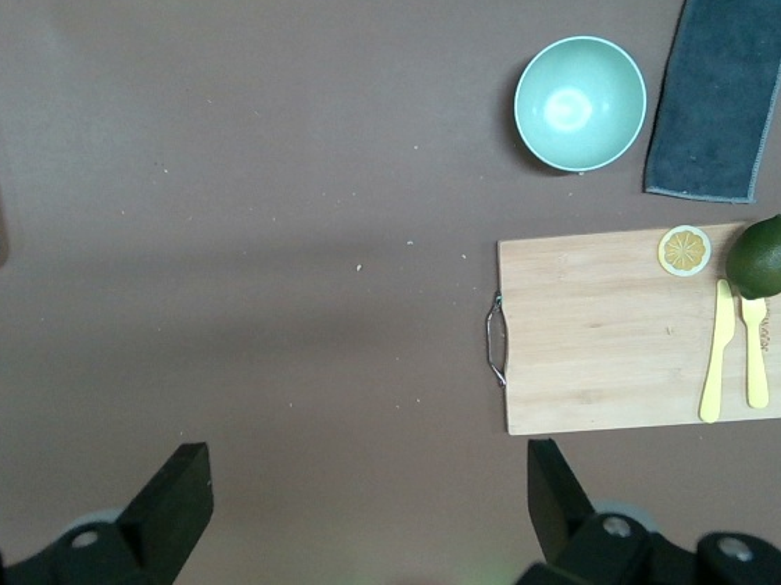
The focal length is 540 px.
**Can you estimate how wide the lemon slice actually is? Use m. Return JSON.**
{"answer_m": 0.060}

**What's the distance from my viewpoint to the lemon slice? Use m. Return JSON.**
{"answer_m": 0.600}

